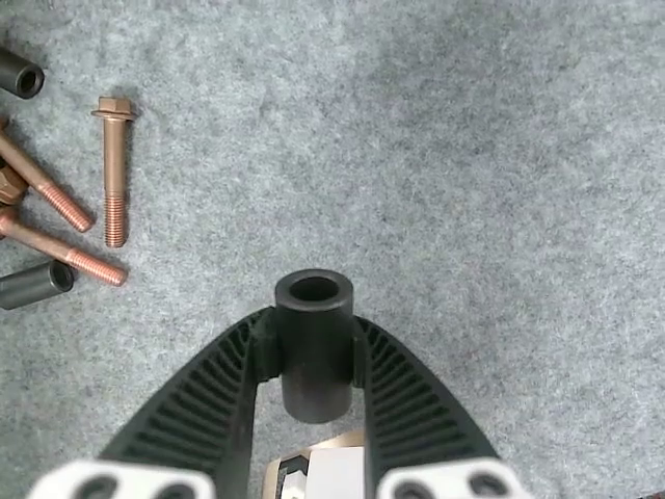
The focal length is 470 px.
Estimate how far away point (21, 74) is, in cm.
22.5
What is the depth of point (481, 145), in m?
0.237
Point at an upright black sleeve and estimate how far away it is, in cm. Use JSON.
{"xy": [315, 364], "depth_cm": 11.9}
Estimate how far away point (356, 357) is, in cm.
12.3
